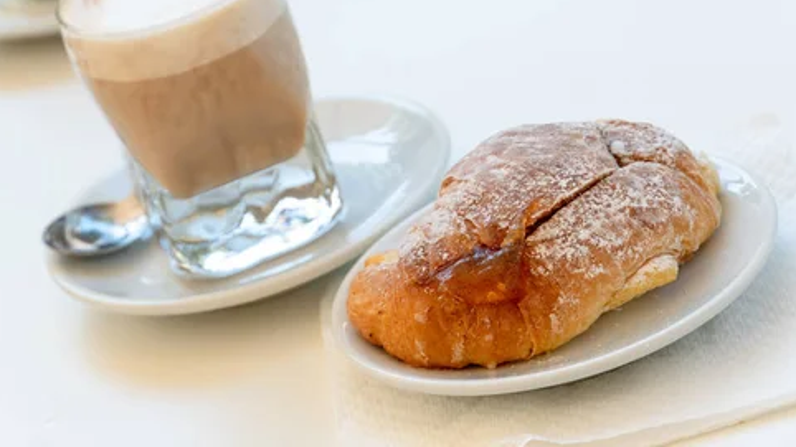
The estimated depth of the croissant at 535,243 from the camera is 60 centimetres.
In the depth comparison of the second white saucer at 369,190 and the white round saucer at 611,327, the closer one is the white round saucer.
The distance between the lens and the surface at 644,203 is 61 centimetres.
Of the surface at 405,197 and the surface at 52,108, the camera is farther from the surface at 52,108.
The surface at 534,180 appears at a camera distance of 62 centimetres.
